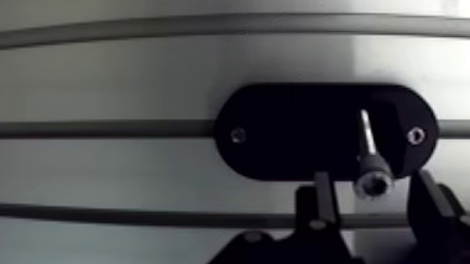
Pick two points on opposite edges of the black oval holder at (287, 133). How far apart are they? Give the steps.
True size ≈ 10.4 cm
Opposite edges: (214, 132), (438, 132)
Size in the image = 438 - 214 = 224 px
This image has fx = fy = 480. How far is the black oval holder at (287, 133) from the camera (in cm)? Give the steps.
Distance from the camera = focal length * true size / size in the image = 480 * 10.4 / 224 = 22.3 cm
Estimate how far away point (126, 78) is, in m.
0.220
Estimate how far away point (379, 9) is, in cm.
20.7
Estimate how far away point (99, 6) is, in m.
0.209
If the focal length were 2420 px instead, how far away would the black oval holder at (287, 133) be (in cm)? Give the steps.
Distance from the camera = focal length * true size / size in the image = 2420 * 10.4 / 224 = 112.4 cm
